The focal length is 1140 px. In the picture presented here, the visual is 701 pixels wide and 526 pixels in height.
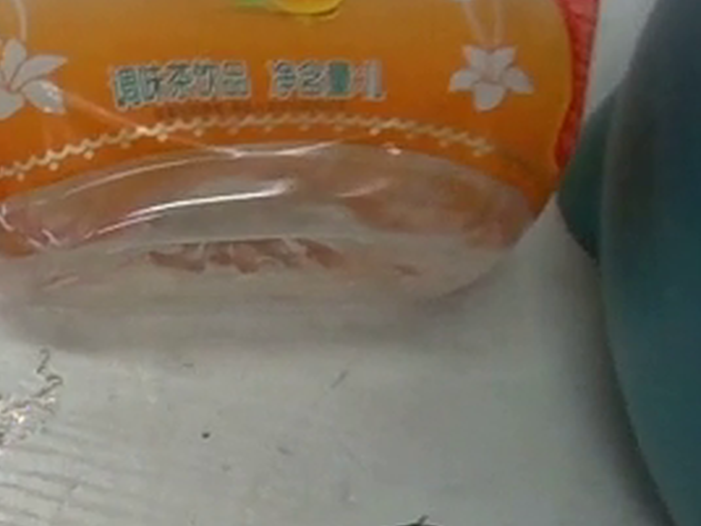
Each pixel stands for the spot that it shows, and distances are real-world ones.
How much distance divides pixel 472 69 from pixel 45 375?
0.096 metres

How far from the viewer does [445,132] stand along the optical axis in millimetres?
172

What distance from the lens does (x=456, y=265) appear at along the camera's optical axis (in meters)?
0.200

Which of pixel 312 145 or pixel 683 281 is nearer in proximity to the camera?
pixel 312 145

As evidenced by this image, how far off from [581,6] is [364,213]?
0.155 feet

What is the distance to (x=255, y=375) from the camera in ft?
0.733

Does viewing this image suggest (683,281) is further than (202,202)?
Yes

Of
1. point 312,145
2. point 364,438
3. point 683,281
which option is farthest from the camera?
point 364,438

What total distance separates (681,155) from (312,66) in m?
0.060

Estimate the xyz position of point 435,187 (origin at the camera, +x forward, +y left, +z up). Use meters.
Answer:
(0.177, -0.012, 0.011)

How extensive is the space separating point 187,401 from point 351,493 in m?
0.036

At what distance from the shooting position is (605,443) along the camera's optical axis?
0.782 feet

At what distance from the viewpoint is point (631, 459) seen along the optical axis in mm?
239

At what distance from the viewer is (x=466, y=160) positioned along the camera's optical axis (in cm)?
17.4

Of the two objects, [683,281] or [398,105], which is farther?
[683,281]

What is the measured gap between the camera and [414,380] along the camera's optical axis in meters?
0.232

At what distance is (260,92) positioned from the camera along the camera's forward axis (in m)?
0.167

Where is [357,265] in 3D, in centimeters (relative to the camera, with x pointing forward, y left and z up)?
(19.7, 0.0, -0.1)

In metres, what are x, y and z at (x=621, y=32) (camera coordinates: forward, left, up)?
(0.264, -0.054, 0.047)

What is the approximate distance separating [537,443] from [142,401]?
0.078m

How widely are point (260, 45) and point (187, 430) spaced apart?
81 mm

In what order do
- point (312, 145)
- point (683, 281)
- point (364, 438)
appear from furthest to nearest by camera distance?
point (364, 438), point (683, 281), point (312, 145)

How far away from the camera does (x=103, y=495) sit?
20.9 centimetres
